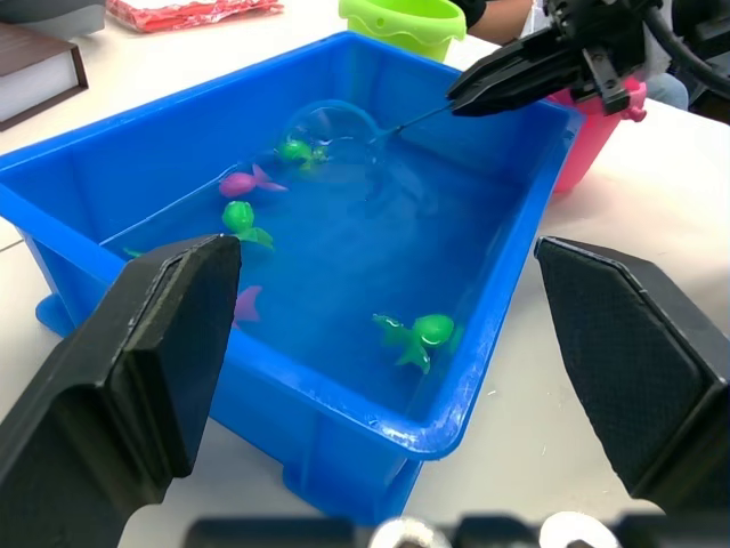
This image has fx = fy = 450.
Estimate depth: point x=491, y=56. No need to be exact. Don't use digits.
Twenty-eight centimetres
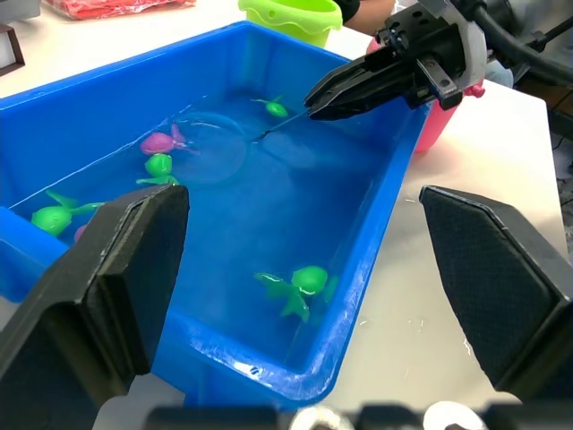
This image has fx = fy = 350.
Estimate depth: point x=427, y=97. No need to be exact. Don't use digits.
Twenty-three centimetres
